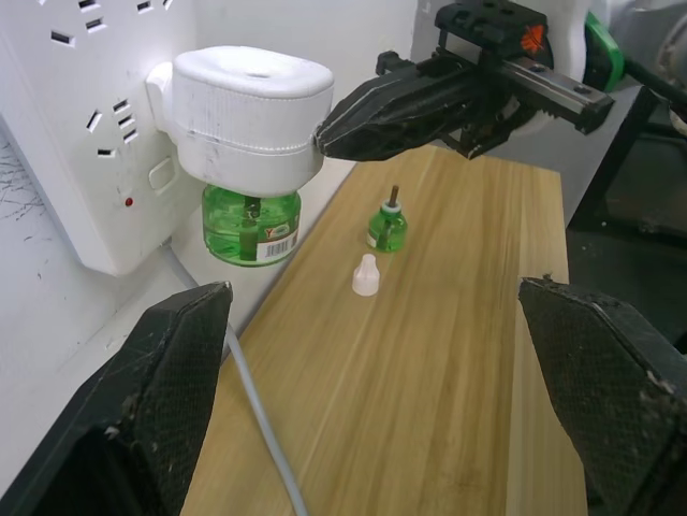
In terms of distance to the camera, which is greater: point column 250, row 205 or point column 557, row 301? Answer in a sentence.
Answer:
Point column 250, row 205 is the farther one.
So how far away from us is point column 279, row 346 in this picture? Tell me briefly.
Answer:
36.7 cm, roughly.
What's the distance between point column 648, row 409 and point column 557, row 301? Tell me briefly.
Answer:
Estimated: 2.9 cm.
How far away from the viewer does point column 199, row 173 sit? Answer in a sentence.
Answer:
That's 15.6 cm.
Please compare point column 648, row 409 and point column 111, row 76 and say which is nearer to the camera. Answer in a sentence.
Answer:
That would be point column 648, row 409.
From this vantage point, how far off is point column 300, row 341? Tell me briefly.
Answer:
Approximately 37.2 cm.
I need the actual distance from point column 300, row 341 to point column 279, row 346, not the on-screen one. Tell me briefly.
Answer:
About 1.8 cm.
